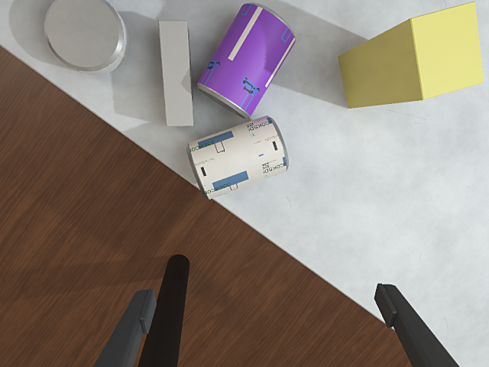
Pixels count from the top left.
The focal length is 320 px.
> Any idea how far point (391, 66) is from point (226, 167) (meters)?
0.199
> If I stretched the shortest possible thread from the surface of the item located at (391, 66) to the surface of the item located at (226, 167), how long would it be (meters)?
0.113
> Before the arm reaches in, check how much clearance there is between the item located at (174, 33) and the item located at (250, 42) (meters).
0.007
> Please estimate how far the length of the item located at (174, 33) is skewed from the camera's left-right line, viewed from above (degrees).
88
